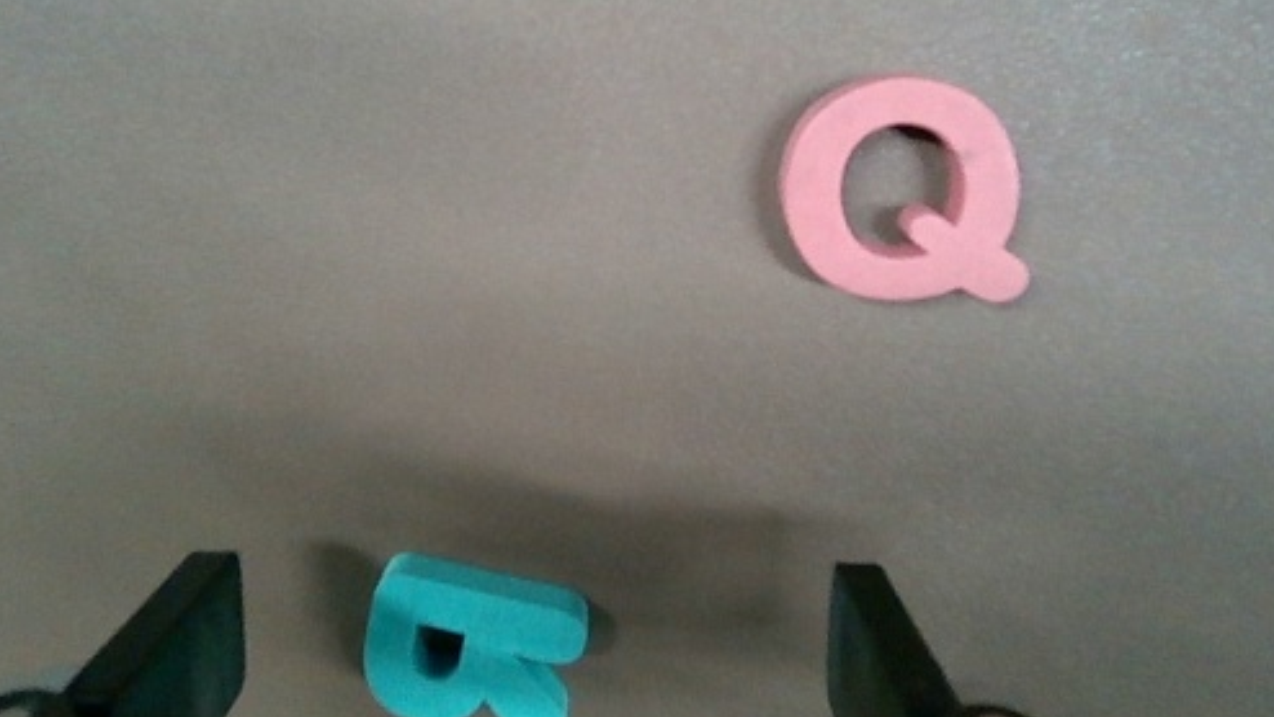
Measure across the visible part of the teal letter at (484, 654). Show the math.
Physical span ~ 3.0 cm
Endpoints: (366, 628), (550, 669)
Span in the image = sqrt((550 - 366)**2 + (669 - 628)**2) = 189 px
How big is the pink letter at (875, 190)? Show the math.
Physical span ~ 3.3 cm
Endpoints: (782, 190), (1017, 190)
Span in the image = 1017 - 782 = 235 px
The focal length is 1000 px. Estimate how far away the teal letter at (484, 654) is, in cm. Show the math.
Depth = focal length * physical span / span in the image = 1000 * 3.0 / 189 = 15.9 cm
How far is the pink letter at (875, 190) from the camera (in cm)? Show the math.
Depth = focal length * physical span / span in the image = 1000 * 3.3 / 235 = 14.0 cm
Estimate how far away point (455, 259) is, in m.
0.153
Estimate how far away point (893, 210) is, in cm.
14.8
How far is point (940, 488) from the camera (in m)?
0.154
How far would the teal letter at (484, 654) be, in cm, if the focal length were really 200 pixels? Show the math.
Depth = focal length * physical span / span in the image = 200 * 3.0 / 189 = 3.2 cm
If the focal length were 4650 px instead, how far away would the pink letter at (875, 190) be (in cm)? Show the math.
Depth = focal length * physical span / span in the image = 4650 * 3.3 / 235 = 65.3 cm
